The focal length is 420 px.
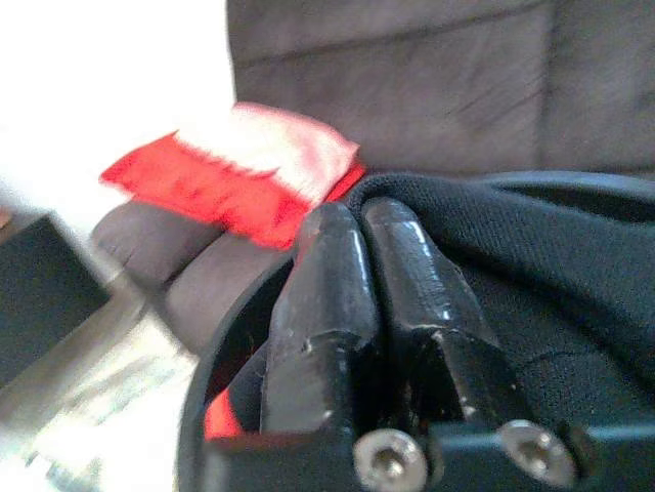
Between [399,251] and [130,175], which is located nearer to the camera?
[399,251]

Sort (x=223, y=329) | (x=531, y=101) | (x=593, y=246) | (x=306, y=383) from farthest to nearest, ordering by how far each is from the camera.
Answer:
1. (x=531, y=101)
2. (x=223, y=329)
3. (x=593, y=246)
4. (x=306, y=383)

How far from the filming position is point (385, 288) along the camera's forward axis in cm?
6.3

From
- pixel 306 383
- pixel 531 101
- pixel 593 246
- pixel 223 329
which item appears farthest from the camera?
pixel 531 101

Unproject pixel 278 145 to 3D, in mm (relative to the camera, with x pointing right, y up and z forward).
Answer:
(-110, 216, 912)

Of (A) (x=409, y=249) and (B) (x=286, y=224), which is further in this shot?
(B) (x=286, y=224)

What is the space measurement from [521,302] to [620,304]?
0.70 inches

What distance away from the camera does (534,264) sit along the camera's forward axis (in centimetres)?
8.7

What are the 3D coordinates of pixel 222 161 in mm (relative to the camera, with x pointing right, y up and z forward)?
(-238, 183, 927)

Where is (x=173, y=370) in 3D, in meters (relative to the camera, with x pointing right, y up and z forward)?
(-0.454, -0.372, 1.202)

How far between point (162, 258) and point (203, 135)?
291 mm

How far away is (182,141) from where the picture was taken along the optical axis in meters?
0.956

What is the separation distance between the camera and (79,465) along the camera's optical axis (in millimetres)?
989

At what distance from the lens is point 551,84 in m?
0.812

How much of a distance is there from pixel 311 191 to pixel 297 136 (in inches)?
6.38

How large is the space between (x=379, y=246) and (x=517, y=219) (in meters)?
0.036

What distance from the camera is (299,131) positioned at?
0.966 meters

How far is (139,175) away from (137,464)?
68.9 centimetres

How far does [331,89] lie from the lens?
38.86 inches

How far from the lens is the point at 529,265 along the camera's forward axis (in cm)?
8.7

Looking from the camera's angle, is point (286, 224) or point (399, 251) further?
point (286, 224)

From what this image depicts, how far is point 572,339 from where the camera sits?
84 mm

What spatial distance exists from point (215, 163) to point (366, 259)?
3.030ft
